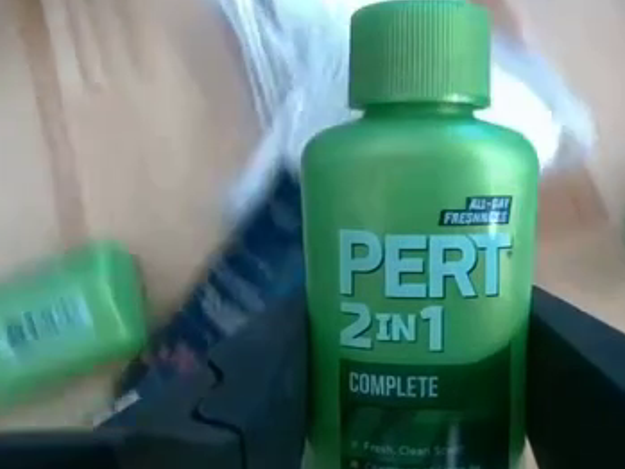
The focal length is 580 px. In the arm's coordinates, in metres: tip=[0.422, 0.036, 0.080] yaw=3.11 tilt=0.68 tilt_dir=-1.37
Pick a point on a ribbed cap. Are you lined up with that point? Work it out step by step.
Ribbed cap: at (419, 36)
Spot straight below the gripper: (418, 302)
Error right in the image ≈ 0.004 m
Error up in the image ≈ 0.034 m
Image right, in the arm's axes = (cos(yaw), sin(yaw)) = (cos(3.11), sin(3.11)) = (-1.000, 0.032)
Image up, in the arm's axes = (-sin(yaw), cos(yaw)) = (-0.032, -1.000)
Move = error right * image right + error up * image up = 0.004 * (-1.000, 0.032) + 0.034 * (-0.032, -1.000) = (-0.005, -0.034) m
Target = tip + move = (0.422, 0.036) + (-0.005, -0.034) = (0.417, 0.002) m
Distance to move = sqrt((-0.005)^2 + (-0.034)^2) = 0.034 m
Lined up (within 0.02 m)? 0.034 >= 0.02, so no
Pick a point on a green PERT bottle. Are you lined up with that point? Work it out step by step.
Green PERT bottle: at (419, 176)
Spot straight below the gripper: (418, 302)
Error right in the image ≈ 0.004 m
Error up in the image ≈ 0.013 m
Image right, in the arm's axes = (cos(yaw), sin(yaw)) = (cos(3.11), sin(3.11)) = (-1.000, 0.032)
Image up, in the arm's axes = (-sin(yaw), cos(yaw)) = (-0.032, -1.000)
Move = error right * image right + error up * image up = 0.004 * (-1.000, 0.032) + 0.013 * (-0.032, -1.000) = (-0.004, -0.013) m
Target = tip + move = (0.422, 0.036) + (-0.004, -0.013) = (0.418, 0.023) m
Distance to move = sqrt((-0.004)^2 + (-0.013)^2) = 0.014 m
Lined up (within 0.02 m)? 0.014 < 0.02, so yes
